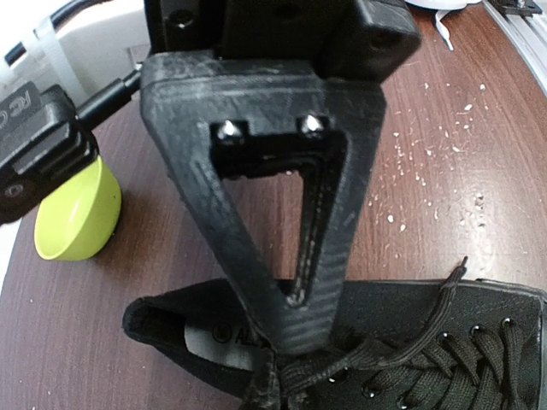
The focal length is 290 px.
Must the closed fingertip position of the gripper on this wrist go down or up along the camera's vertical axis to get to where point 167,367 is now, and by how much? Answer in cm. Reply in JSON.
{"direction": "down", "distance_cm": 5.9}

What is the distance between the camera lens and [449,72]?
0.21m

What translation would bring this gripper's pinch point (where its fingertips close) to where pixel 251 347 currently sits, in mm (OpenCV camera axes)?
(-17, 22, 55)

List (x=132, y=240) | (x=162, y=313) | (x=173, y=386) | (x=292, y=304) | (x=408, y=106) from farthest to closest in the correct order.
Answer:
(x=132, y=240) > (x=408, y=106) > (x=173, y=386) > (x=162, y=313) > (x=292, y=304)

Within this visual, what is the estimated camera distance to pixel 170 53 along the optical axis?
61 millimetres

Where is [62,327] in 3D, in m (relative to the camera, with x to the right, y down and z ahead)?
(-0.228, 0.119, 0.225)

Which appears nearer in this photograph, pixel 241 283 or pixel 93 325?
pixel 241 283

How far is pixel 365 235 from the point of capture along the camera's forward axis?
6.96 inches

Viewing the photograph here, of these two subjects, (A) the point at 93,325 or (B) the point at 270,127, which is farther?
(A) the point at 93,325

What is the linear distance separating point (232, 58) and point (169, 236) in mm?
187

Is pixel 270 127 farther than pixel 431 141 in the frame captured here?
No

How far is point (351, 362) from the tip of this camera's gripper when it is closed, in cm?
2.6

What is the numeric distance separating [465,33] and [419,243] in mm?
246

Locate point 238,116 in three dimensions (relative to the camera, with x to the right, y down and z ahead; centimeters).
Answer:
(-1.0, -2.3, 6.5)

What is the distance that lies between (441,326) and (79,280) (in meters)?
0.31

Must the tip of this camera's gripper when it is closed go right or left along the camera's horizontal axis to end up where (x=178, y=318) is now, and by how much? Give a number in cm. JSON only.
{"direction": "left", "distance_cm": 5.9}

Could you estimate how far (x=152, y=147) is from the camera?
28.1cm

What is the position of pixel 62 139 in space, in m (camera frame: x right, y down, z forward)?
(-0.067, -0.023, 0.069)

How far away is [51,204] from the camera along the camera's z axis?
0.794 ft

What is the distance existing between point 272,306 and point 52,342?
31.0 cm

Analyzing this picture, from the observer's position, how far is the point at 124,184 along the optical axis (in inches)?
10.71

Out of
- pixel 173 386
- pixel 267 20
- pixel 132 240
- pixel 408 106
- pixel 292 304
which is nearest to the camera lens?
pixel 267 20

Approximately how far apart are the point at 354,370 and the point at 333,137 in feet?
0.28

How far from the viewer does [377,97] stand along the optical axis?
7.4 cm

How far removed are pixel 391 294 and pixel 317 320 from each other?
0.213ft

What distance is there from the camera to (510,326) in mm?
95

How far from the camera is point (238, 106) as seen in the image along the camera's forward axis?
0.211 feet
